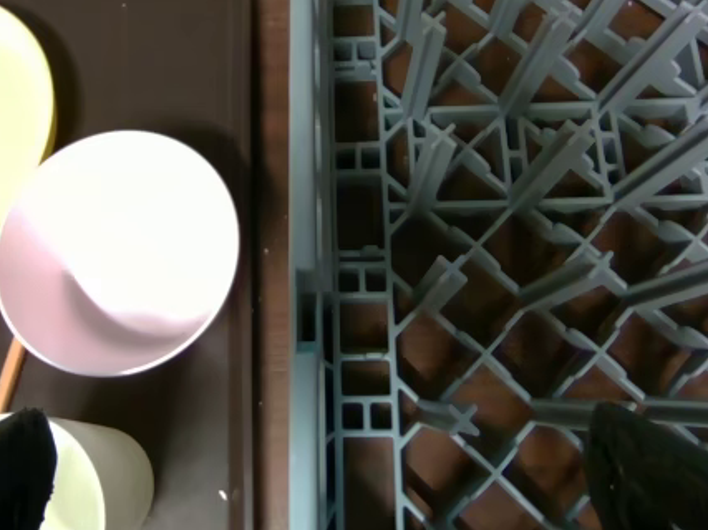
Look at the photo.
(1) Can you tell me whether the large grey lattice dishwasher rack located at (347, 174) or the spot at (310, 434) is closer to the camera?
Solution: The spot at (310, 434)
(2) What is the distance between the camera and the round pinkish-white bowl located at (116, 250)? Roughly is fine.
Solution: Roughly 286 mm
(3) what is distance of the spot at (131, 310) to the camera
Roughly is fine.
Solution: Roughly 281 mm
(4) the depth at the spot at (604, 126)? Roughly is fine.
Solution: Roughly 298 mm
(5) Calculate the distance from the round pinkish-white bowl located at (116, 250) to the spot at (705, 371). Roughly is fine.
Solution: Roughly 304 mm
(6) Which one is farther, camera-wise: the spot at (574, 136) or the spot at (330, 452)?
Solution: The spot at (330, 452)
